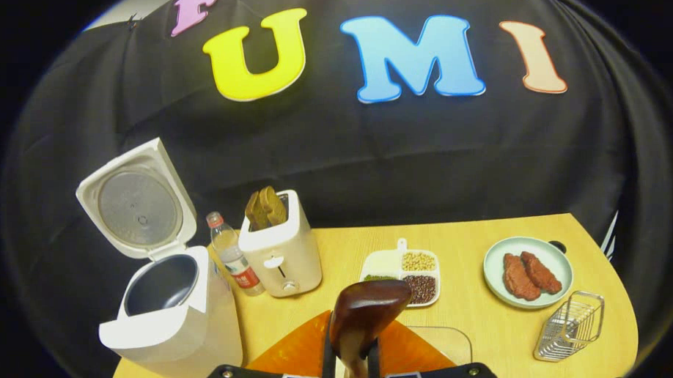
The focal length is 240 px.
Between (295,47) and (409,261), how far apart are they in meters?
0.633

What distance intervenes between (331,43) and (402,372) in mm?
652

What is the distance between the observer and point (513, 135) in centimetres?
50.3

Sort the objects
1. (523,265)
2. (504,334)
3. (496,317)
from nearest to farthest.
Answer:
(504,334)
(496,317)
(523,265)

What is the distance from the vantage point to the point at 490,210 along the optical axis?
60.5cm

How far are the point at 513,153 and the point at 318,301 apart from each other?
66.0cm

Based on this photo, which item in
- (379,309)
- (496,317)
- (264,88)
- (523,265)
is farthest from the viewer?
(264,88)

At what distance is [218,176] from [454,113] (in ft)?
2.324

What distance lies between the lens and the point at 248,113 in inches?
22.80

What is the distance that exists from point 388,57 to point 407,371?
2.118ft

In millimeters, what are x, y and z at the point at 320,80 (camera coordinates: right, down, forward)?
(-44, -308, 532)

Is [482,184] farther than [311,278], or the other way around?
[482,184]

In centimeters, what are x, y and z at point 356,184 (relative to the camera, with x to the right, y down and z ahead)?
(5.5, -1.3, 64.9)

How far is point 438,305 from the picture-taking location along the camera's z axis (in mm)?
338

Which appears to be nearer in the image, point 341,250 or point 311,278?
point 311,278

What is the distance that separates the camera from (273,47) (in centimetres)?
48.5

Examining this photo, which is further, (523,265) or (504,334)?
(523,265)

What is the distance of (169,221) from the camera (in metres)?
0.392

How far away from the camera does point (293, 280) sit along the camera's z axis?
0.409 metres

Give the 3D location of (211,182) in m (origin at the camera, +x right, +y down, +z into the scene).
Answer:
(-0.400, -0.032, 0.682)

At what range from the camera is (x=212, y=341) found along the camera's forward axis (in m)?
0.219

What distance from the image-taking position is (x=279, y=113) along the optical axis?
579mm

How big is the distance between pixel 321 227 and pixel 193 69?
0.696 metres
